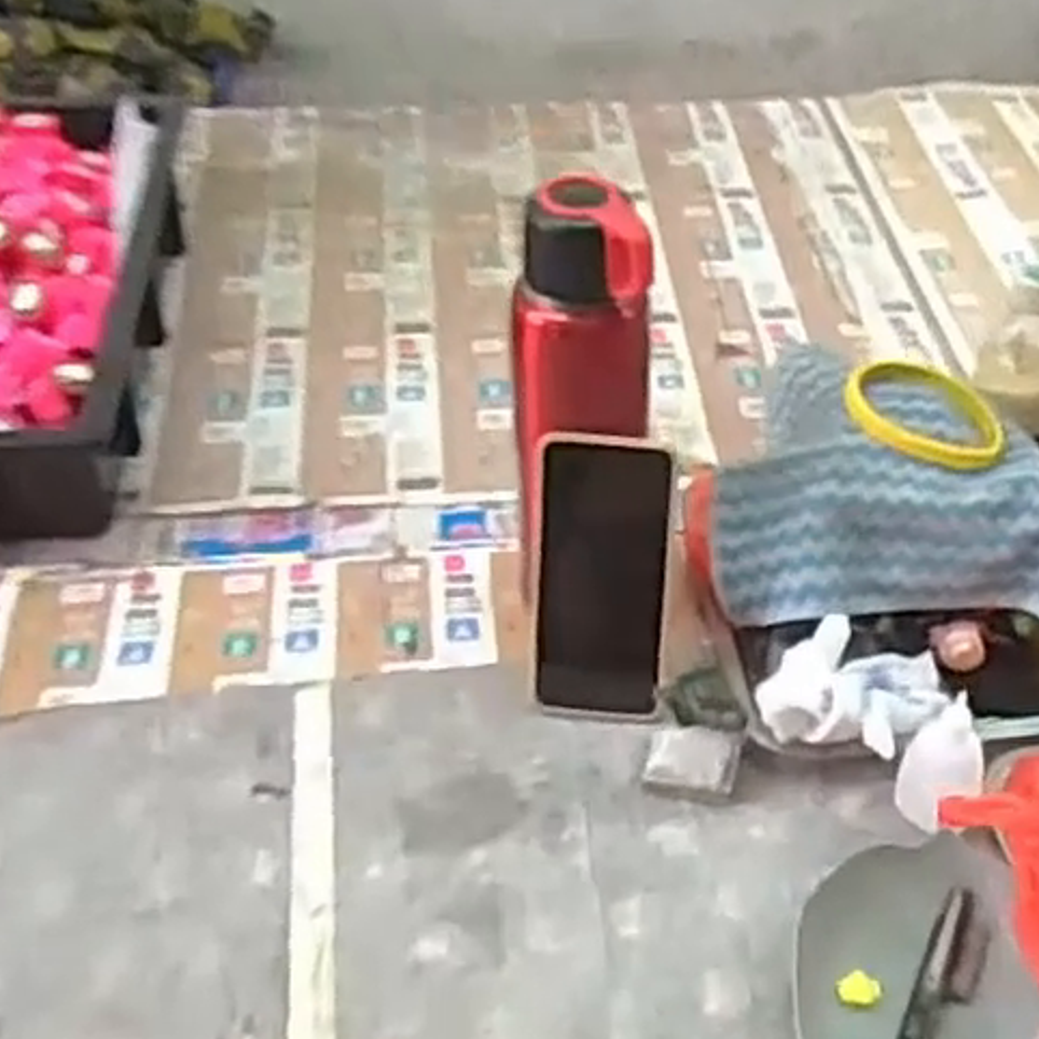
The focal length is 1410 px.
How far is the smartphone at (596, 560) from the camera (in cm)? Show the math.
Edges: (610, 437), (590, 714)
True span parallel to the image plane ≈ 15.5 cm
Span in pixels = sqrt((610 - 590)^2 + (714 - 437)^2) = 278 px
Depth = focal length * true span / span in pixels = 1410 * 15.5 / 278 = 78.6 cm
